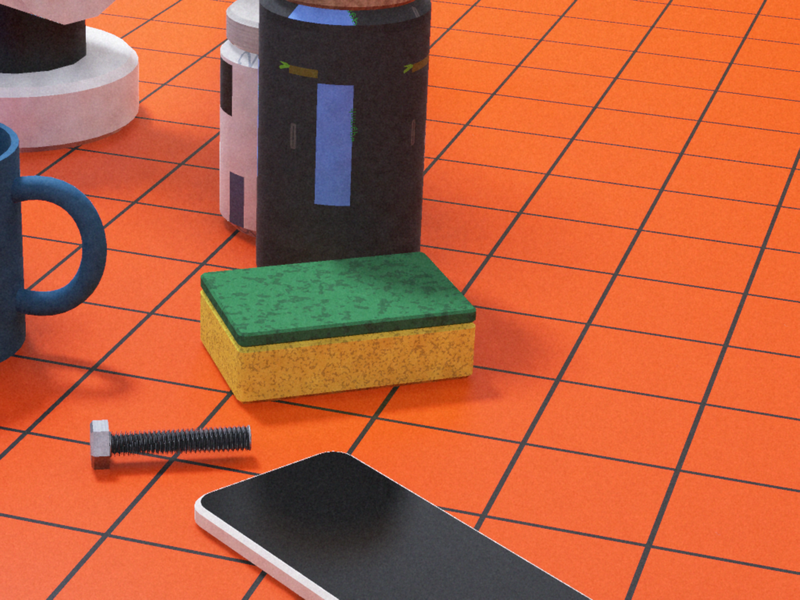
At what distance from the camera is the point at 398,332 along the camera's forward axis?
0.82 metres

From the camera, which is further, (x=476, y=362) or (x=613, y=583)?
(x=476, y=362)

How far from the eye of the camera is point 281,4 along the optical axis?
0.86 m

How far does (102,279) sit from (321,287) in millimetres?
127

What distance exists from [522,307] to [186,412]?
0.18 metres

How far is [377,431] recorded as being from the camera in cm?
79.1

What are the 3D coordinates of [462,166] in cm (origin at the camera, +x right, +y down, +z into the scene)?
(3.3, -6.9, 106.9)

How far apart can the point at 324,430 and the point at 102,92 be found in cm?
34.5

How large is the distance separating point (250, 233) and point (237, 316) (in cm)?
16.1

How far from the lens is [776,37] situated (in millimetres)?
1314

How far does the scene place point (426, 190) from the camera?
40.76 inches

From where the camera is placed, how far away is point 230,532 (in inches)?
27.66

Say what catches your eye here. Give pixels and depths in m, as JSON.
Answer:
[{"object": "mug", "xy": [12, 252], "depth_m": 0.826}, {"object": "sponge", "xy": [335, 326], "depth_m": 0.806}]

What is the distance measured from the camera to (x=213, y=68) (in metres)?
1.21

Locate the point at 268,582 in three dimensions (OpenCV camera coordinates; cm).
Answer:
(-4.4, 9.4, 68.8)

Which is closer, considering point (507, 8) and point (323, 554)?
point (323, 554)

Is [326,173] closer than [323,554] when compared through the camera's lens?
No

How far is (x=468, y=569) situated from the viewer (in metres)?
0.68
